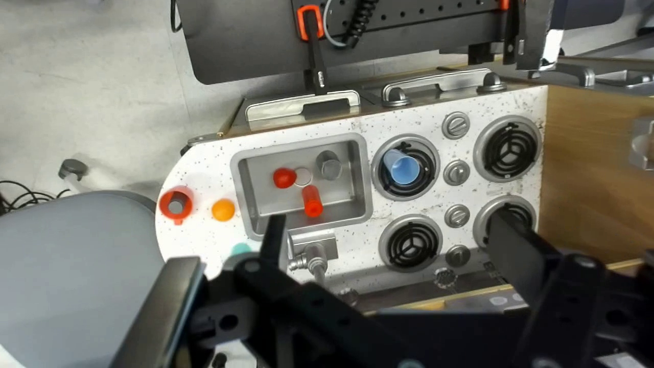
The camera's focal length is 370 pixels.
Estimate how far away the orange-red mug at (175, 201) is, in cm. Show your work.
Real span ≈ 5.4 cm
Opposite edges: (166, 192), (189, 214)
Span in pixels = √((189 − 166)² + (214 − 192)²) = 32 px
Depth = focal length × real span / span in pixels = 370 × 5.4 / 32 = 62.4 cm
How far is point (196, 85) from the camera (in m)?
1.159
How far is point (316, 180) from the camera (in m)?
0.781
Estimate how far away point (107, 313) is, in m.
0.849
